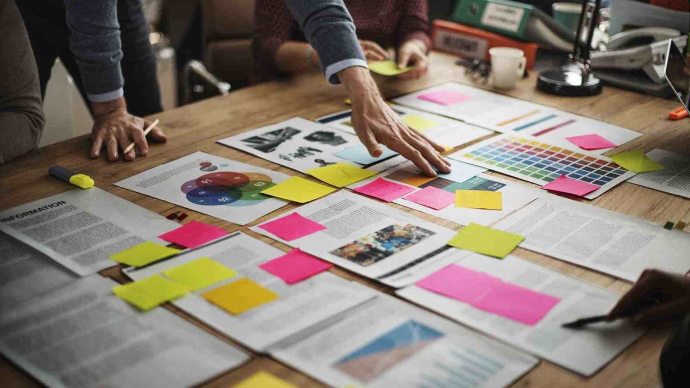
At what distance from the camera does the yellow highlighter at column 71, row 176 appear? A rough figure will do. around 141 cm
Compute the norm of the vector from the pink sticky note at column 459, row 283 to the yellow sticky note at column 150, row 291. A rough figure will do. around 34 cm
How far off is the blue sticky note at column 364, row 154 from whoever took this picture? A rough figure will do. around 153 cm
